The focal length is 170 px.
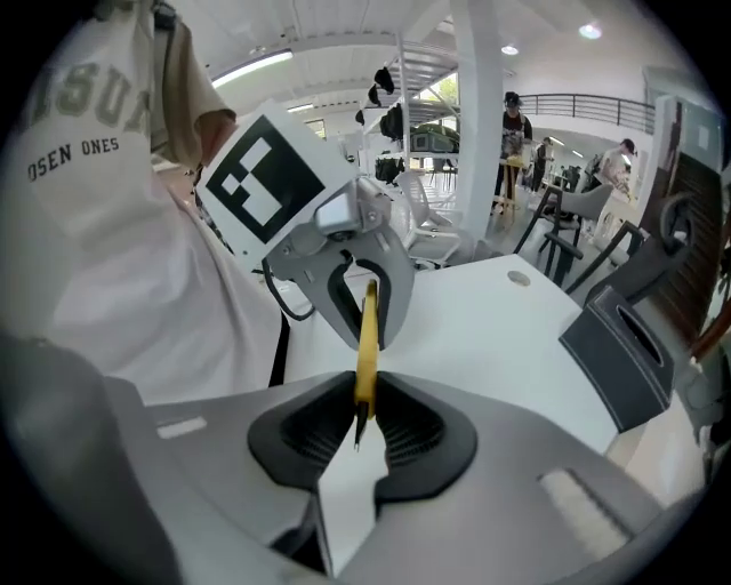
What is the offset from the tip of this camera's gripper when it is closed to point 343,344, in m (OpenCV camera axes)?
(-0.036, 0.040, 0.158)

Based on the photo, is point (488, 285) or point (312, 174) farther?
point (488, 285)

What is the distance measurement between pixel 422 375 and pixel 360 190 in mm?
227

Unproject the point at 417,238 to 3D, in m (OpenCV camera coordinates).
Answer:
(0.309, -0.314, 1.082)

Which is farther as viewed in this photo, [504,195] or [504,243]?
[504,195]

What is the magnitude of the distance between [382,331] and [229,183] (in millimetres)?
154

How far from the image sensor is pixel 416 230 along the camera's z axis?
39.85 inches

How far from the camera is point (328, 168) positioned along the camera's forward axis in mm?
76

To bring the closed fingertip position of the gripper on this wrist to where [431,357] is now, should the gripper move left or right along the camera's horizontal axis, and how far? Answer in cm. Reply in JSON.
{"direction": "right", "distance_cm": 9.6}

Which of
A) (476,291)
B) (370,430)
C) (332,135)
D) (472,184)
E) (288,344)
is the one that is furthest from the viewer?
(332,135)

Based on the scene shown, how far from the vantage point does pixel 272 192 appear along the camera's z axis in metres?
0.078

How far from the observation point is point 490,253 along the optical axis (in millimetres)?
1292

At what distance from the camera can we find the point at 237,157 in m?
0.063

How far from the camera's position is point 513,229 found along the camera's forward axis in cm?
166.3

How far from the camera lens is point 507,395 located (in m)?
0.168

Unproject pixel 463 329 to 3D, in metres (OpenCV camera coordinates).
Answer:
(0.153, 0.072, 0.259)

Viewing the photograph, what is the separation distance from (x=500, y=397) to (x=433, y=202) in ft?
5.019

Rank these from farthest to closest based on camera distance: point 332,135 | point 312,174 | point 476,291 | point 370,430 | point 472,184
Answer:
point 332,135
point 472,184
point 476,291
point 370,430
point 312,174

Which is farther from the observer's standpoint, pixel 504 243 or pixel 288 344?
pixel 504 243

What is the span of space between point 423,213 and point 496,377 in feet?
3.946

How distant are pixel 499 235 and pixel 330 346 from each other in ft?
6.609

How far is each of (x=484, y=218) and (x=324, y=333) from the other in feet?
5.170

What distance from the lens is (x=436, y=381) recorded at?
0.204m

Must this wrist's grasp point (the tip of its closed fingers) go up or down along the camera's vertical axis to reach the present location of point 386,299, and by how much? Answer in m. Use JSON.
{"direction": "up", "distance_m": 0.042}

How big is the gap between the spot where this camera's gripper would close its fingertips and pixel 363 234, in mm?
90

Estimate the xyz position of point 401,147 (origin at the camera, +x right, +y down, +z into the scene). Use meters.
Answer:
(0.256, -1.131, 1.175)

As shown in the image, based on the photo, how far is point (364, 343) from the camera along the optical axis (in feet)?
0.397
